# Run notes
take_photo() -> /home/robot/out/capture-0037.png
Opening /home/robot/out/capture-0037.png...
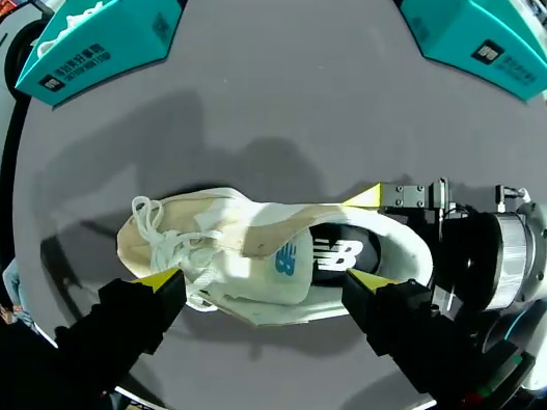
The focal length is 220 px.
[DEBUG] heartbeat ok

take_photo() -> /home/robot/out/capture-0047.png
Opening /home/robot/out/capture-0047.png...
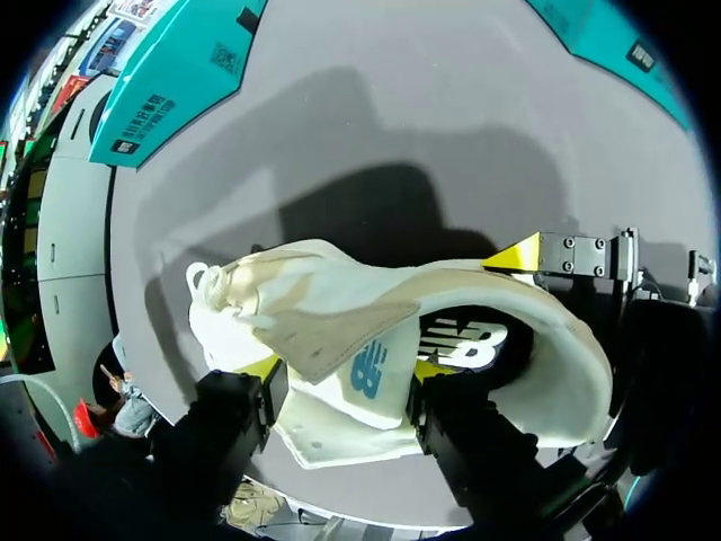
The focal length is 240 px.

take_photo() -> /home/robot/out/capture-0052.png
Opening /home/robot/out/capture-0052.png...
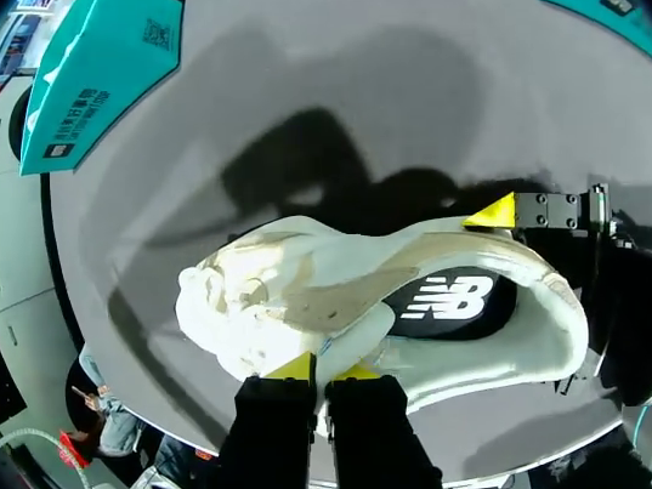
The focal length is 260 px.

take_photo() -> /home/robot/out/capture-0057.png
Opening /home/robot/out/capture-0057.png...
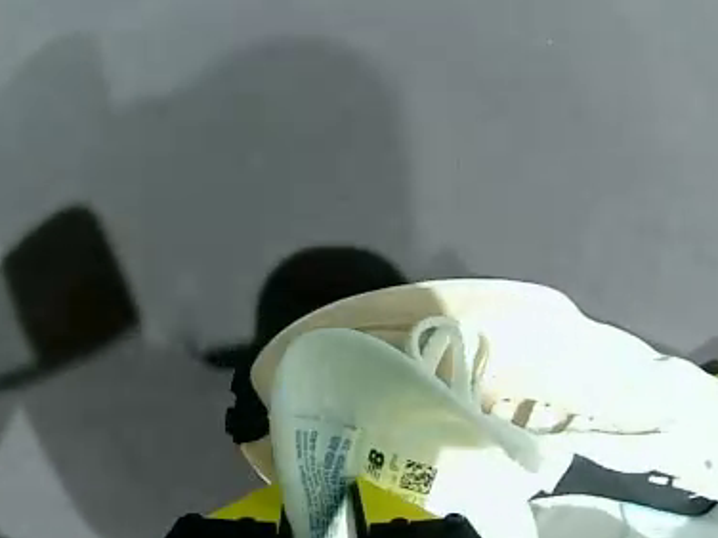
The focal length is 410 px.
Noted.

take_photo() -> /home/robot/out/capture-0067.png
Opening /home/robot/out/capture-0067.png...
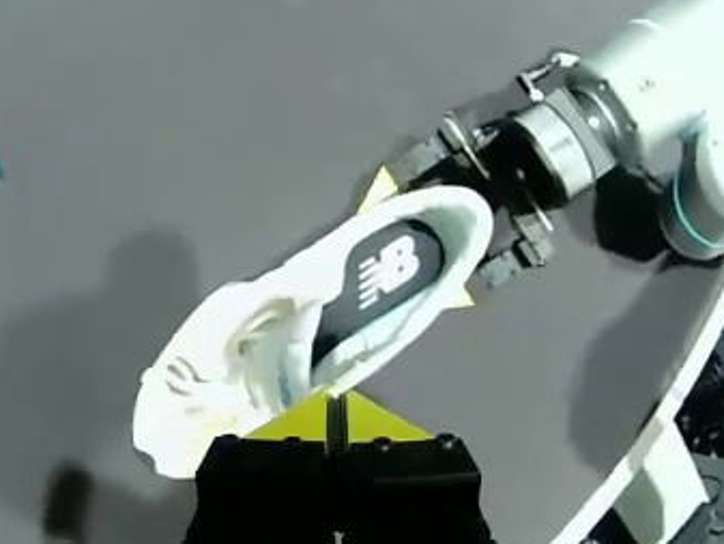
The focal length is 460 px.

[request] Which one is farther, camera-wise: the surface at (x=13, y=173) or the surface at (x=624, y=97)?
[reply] The surface at (x=13, y=173)
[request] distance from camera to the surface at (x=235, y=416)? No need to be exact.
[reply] 28 centimetres
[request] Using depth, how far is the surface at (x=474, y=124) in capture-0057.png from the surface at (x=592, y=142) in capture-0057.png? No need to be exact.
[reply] 7 centimetres
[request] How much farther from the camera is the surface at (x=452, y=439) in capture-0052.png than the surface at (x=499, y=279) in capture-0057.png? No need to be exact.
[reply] 4 centimetres
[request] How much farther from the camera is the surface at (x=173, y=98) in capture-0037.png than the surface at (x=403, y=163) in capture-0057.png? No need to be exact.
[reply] 7 centimetres
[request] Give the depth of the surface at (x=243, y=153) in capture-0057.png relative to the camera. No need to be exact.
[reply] 17 centimetres
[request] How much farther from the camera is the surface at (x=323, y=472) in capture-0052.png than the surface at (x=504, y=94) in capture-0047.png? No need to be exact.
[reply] 15 centimetres
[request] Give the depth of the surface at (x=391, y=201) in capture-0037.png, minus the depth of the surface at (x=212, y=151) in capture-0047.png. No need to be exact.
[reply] -6 centimetres
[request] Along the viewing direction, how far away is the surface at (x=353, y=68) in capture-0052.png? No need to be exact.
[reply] 17 centimetres
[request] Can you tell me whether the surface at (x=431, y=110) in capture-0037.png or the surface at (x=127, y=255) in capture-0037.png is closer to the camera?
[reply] The surface at (x=127, y=255) in capture-0037.png
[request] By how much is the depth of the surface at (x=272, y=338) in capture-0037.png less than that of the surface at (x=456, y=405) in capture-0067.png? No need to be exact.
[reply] 15 centimetres
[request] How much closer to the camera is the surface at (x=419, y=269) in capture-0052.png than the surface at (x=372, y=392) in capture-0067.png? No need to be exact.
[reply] 25 centimetres
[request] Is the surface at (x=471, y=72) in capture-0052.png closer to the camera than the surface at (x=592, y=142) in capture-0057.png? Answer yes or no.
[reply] Yes
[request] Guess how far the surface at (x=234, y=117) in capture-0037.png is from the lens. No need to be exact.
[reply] 24 centimetres
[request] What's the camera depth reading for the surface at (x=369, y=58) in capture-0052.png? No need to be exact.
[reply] 16 centimetres
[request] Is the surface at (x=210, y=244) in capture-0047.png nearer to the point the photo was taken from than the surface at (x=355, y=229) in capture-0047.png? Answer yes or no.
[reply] No
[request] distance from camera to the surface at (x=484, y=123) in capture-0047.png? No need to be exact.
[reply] 14 centimetres
